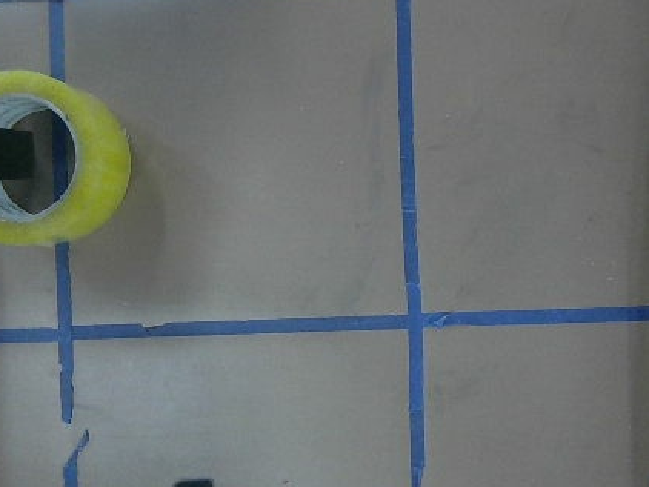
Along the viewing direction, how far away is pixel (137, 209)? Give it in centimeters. around 50.6 centimeters
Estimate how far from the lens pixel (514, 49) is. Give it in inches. around 18.9 inches
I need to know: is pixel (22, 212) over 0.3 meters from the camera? yes
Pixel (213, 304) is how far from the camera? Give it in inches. around 19.8 inches
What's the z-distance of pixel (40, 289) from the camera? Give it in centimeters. around 51.3 centimeters
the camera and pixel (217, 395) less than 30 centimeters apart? no
